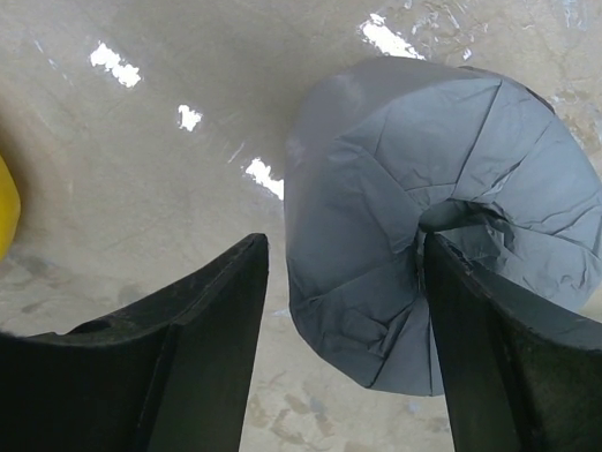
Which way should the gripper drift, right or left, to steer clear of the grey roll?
Left.
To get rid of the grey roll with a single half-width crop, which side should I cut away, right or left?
Right.
